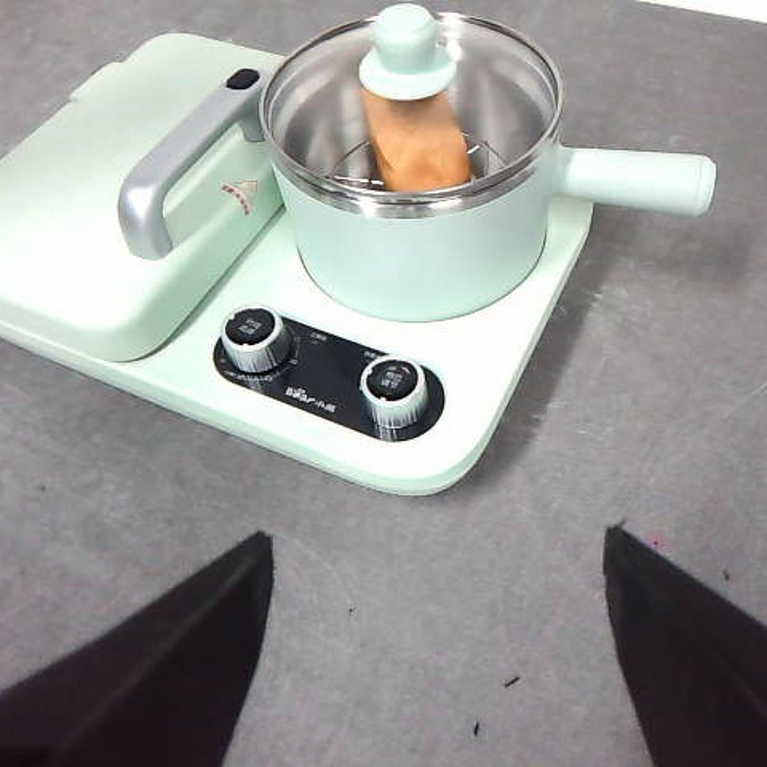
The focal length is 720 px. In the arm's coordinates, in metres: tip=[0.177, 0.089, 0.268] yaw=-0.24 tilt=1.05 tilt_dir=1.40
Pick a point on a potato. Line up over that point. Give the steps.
Potato: at (419, 152)
Where the gripper would land: below the picture
Offset right in the picture ~ -0.022 m
Offset up in the picture ~ 0.277 m
Picture right, in the arm's axes = (cos(yaw), sin(yaw)) = (cos(-0.24), sin(-0.24)) = (0.971, -0.238)
Picture up, in the arm's axes = (-sin(yaw), cos(yaw)) = (0.238, 0.971)
Move = offset right * picture right + offset up * picture up = -0.022 * (0.971, -0.238) + 0.277 * (0.238, 0.971) = (0.045, 0.274) m
Target = tip + move = (0.177, 0.089) + (0.045, 0.274) = (0.222, 0.363) m
Distance to move = sqrt(0.045**2 + 0.274**2) = 0.278 m
Lined up to begin with (within 0.02 m)? 0.278 >= 0.02, so no
